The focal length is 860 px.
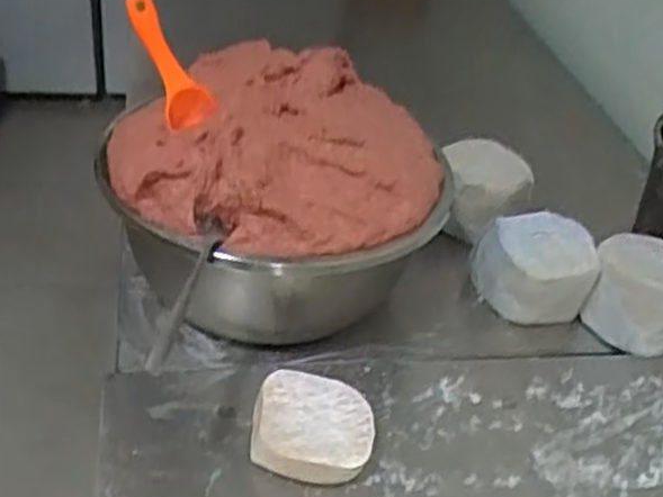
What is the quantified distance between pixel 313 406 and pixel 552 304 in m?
0.235

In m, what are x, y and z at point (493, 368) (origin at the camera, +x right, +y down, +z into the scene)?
(0.132, 0.098, 0.710)

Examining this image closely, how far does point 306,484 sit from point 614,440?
9.56 inches

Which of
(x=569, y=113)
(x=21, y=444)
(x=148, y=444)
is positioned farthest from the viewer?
(x=21, y=444)

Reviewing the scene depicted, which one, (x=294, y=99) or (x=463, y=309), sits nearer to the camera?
(x=294, y=99)

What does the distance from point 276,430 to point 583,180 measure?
111.4 centimetres

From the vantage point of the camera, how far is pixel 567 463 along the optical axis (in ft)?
2.106

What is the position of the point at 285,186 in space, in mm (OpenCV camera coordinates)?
(-33, -44, 604)

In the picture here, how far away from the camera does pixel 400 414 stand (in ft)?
2.157

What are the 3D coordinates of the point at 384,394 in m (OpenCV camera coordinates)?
(0.041, 0.113, 0.668)

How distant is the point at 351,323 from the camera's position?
0.696 metres

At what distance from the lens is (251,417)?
63.2 cm

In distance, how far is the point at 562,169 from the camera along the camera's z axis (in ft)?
5.077

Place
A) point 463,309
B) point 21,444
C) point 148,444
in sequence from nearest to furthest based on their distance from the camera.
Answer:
point 148,444, point 463,309, point 21,444

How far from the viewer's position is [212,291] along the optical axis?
2.141 feet

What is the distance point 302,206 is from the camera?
0.605 metres

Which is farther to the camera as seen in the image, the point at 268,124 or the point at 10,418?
the point at 10,418

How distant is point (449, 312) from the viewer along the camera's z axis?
754 mm

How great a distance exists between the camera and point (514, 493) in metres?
0.619

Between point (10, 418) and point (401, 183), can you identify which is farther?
point (10, 418)

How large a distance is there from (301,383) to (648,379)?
0.953 ft

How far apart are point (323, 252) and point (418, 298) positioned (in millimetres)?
163

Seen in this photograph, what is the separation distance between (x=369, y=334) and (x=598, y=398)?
7.34 inches
